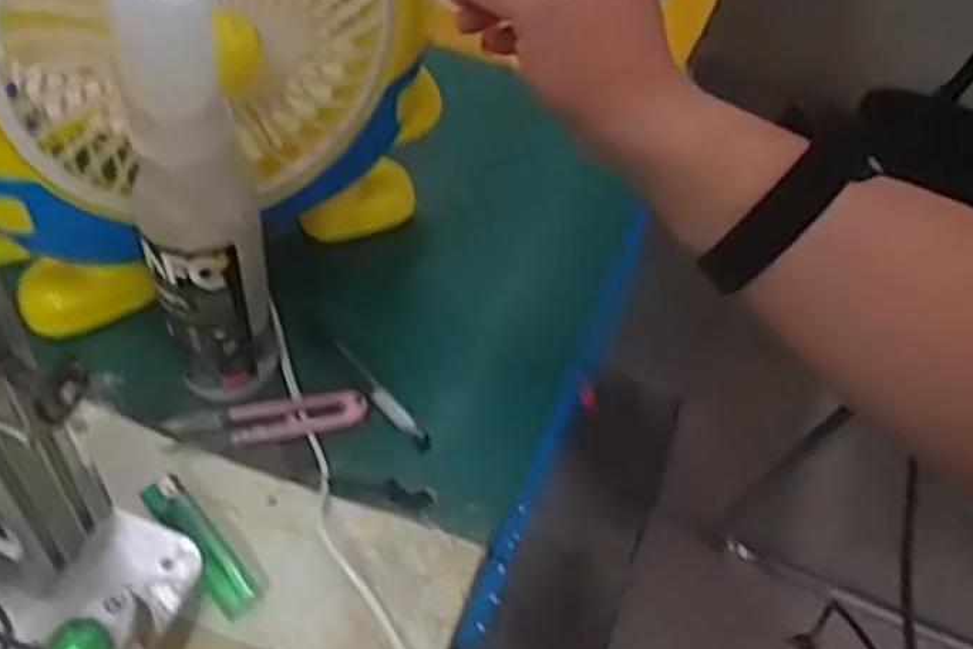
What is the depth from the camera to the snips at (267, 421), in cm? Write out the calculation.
Edges: (171, 434), (369, 408)
Physical span across the view ≈ 10.2 cm
Apparent span = √((369 − 171)² + (434 − 408)²) = 200 px
Focal length ≈ 950 px
Depth = focal length × physical span ÷ apparent span = 950 × 10.2 ÷ 200 = 48.5 cm
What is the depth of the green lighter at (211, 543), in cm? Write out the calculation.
Edges: (157, 481), (248, 612)
Physical span across the view ≈ 7.4 cm
Apparent span = √((248 − 157)² + (612 − 481)²) = 160 px
Depth = focal length × physical span ÷ apparent span = 950 × 7.4 ÷ 160 = 43.9 cm
